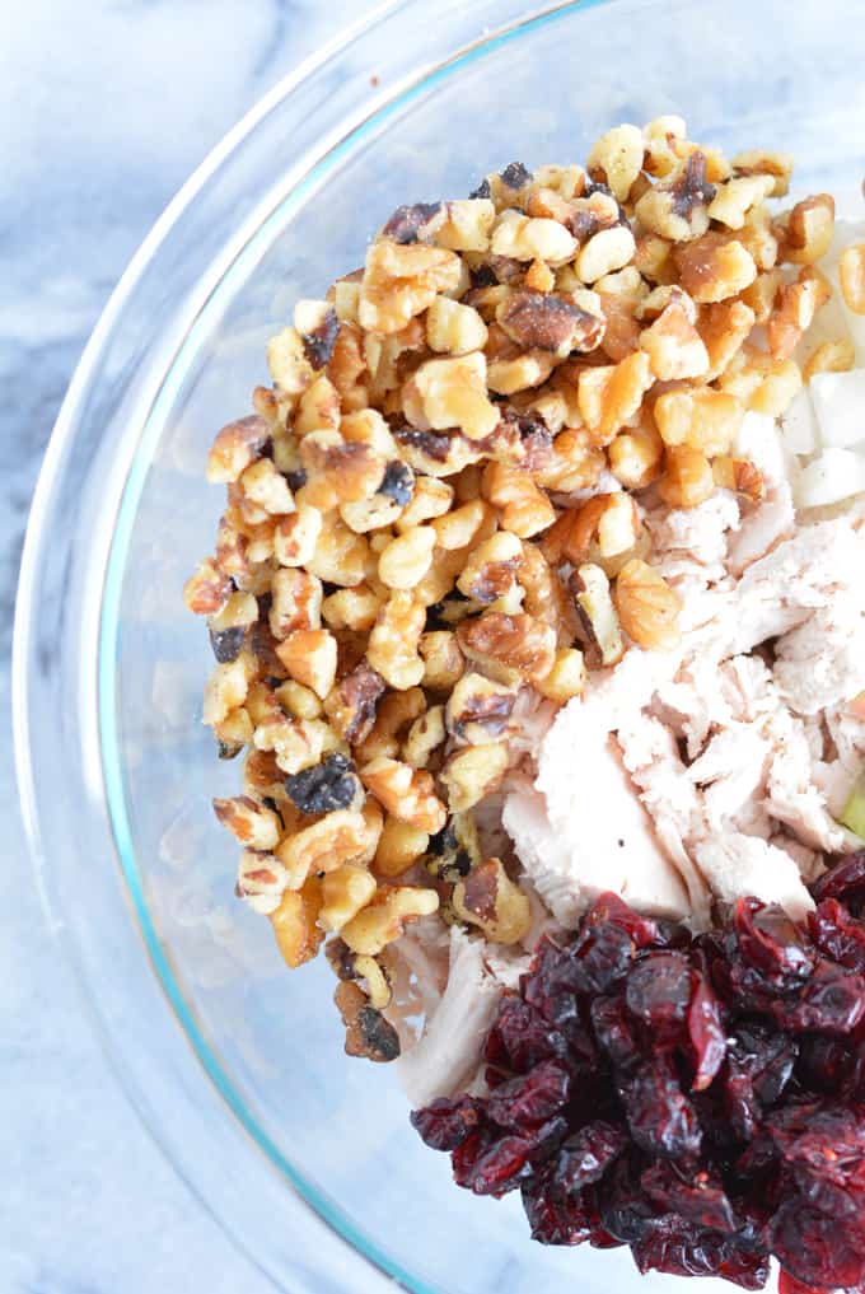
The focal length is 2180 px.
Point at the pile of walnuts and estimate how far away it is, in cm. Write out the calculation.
Pixel: (476, 512)
Edge pixels: (262, 912), (683, 124)
Apparent span = √((683 − 262)² + (912 − 124)²) = 893 px
Actual span ≈ 12.4 cm
Depth = focal length × actual span / apparent span = 2180 × 12.4 / 893 = 30.3 cm
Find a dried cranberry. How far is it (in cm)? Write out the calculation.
Pixel: (706, 1035)
Edge pixels: (701, 975), (707, 1085)
Apparent span = √((707 − 701)² + (1085 − 975)²) = 110 px
Actual span ≈ 1.5 cm
Depth = focal length × actual span / apparent span = 2180 × 1.5 / 110 = 29.7 cm
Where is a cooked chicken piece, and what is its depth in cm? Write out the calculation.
Pixel: (590, 825)
Edge pixels: (556, 720), (644, 910)
Apparent span = √((644 − 556)² + (910 − 720)²) = 209 px
Actual span ≈ 2.9 cm
Depth = focal length × actual span / apparent span = 2180 × 2.9 / 209 = 30.2 cm
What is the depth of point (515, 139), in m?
0.354
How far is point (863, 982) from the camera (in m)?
0.287
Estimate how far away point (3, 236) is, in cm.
36.8
